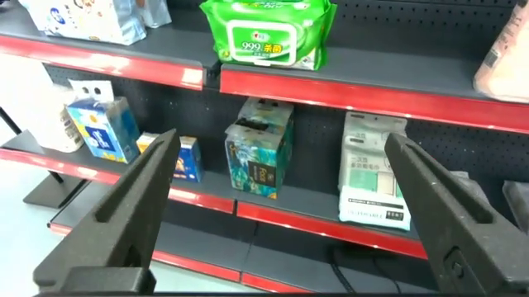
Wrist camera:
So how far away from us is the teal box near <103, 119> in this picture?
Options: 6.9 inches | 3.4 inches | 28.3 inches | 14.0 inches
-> 28.3 inches
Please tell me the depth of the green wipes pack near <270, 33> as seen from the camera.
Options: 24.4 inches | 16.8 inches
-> 16.8 inches
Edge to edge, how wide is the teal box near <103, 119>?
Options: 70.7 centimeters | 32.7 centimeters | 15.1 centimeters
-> 15.1 centimeters
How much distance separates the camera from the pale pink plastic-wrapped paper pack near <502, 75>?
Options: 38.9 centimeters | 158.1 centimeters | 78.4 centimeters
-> 38.9 centimeters
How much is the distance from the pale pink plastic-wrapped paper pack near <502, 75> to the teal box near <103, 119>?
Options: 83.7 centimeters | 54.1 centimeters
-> 83.7 centimeters
